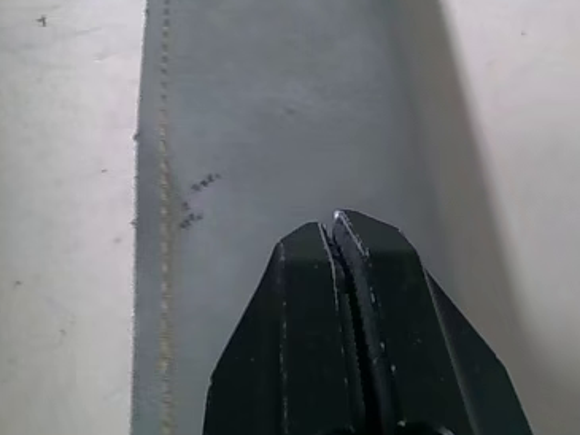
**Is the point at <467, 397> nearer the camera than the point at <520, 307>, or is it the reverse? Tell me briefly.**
Should be the point at <467, 397>.

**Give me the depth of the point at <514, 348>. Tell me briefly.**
Close to 128 mm.

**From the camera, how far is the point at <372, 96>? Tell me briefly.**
I'd estimate 121 mm.

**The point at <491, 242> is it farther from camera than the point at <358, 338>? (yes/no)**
Yes.

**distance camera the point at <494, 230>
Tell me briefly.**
About 139 mm.

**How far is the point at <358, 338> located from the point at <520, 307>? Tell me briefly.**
Best guess: 74 mm.

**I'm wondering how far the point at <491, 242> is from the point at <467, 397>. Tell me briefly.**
Around 81 mm, point to point.

